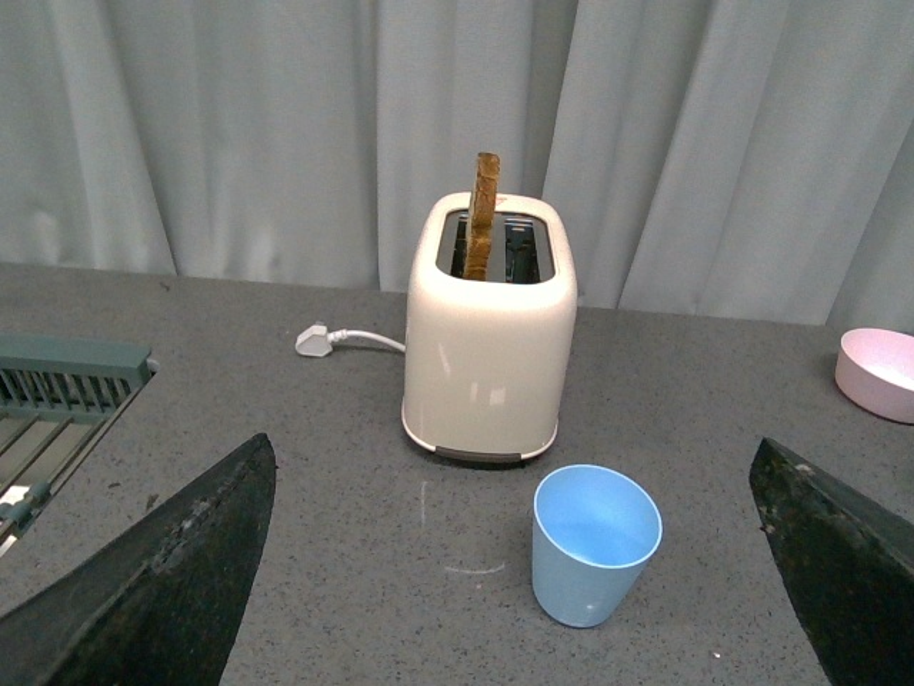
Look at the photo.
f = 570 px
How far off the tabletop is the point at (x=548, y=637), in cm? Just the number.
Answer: 0.0
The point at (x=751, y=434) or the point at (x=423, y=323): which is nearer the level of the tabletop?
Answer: point at (x=751, y=434)
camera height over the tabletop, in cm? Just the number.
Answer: 35.2
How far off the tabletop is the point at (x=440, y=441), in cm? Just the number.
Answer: 3.2
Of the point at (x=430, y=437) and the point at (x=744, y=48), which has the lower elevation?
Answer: point at (x=430, y=437)
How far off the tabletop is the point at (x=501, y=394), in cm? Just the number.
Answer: 8.5
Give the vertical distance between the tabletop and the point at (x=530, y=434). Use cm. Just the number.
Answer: 4.2
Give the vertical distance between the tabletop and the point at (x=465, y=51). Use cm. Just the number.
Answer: 28.5
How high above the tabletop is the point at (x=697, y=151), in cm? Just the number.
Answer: 20.6
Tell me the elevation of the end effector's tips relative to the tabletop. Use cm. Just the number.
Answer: 28.0
